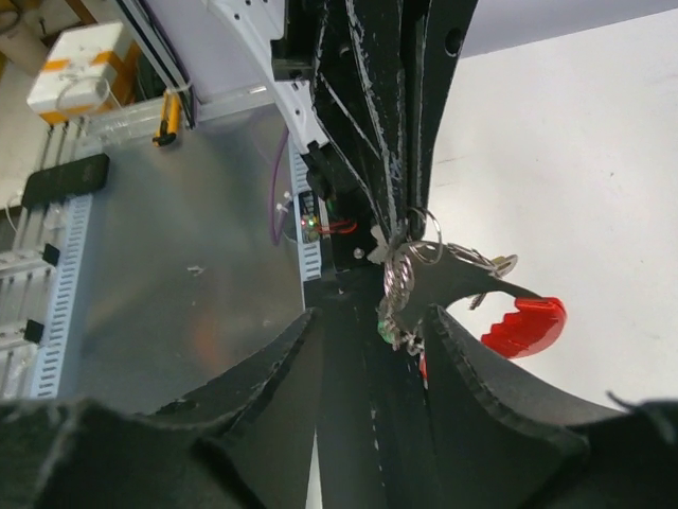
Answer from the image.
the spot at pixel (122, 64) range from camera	123.7 centimetres
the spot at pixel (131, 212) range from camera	74.2 centimetres
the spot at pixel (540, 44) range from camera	73.1 centimetres
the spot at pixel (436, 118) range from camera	17.8 centimetres
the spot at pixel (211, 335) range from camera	60.5 centimetres
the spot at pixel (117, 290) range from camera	67.6 centimetres
